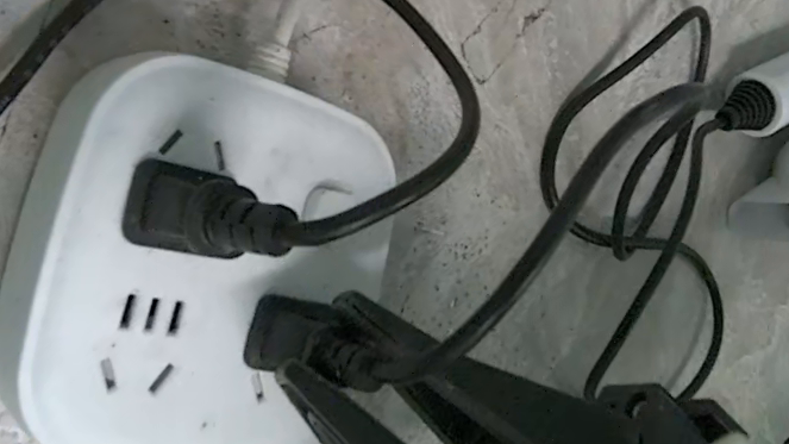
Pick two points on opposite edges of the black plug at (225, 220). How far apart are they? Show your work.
True size ≈ 4.1 cm
Opposite edges: (129, 197), (291, 237)
Size in pixels = √((291 - 129)² + (237 - 197)²) = 167 px
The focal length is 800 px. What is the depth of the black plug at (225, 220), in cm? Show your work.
Depth = focal length × true size / size in pixels = 800 × 4.1 / 167 = 19.6 cm
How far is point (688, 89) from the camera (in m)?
0.39
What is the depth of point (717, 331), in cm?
42.5
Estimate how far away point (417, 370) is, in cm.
19.9
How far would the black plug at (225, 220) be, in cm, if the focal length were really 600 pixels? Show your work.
Depth = focal length × true size / size in pixels = 600 × 4.1 / 167 = 14.7 cm
